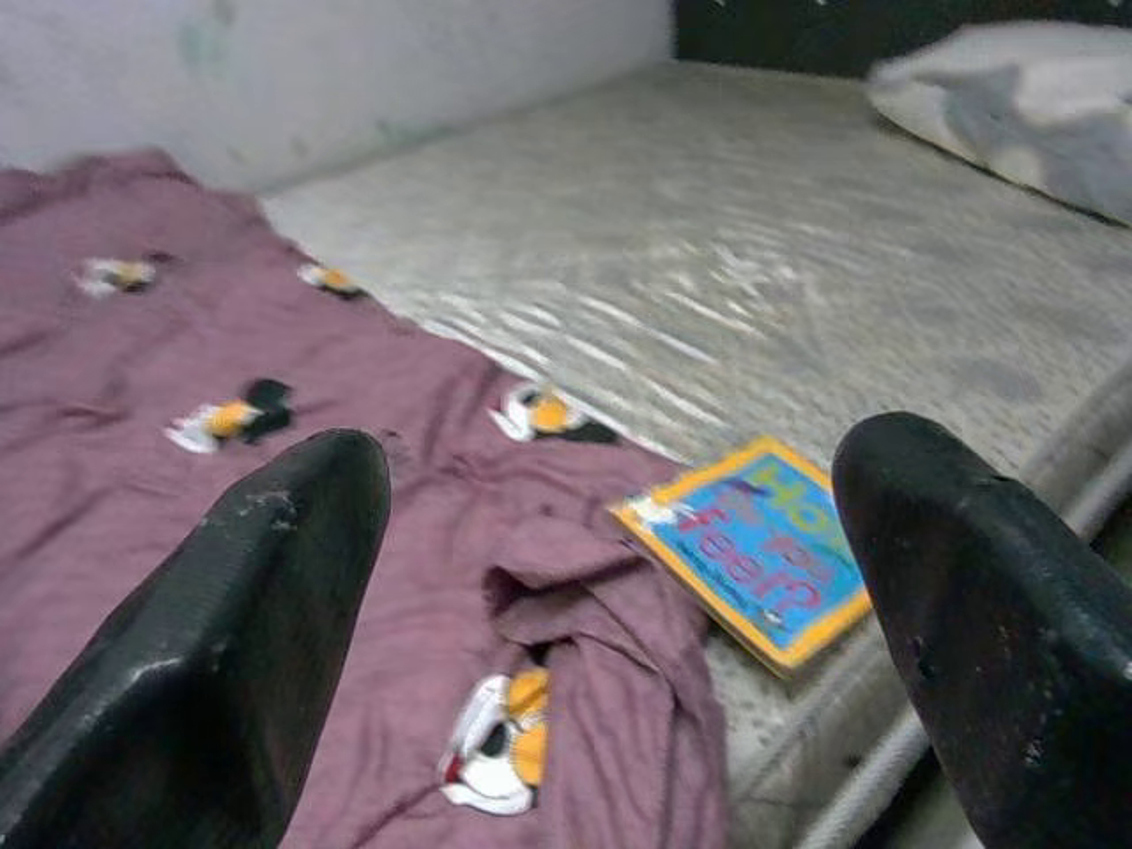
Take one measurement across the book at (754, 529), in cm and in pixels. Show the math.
Actual size ≈ 16.0 cm
Opposite edges: (696, 470), (850, 627)
Size in the image = √((850 − 696)² + (627 − 470)²) = 220 px
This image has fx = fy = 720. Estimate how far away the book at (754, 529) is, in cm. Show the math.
Distance = focal length × actual size / size in the image = 720 × 16.0 / 220 = 52.4 cm
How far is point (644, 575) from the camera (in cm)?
41.4
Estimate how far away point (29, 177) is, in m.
1.099
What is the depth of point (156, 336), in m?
0.869
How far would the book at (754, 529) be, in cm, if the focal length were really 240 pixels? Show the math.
Distance = focal length × actual size / size in the image = 240 × 16.0 / 220 = 17.5 cm
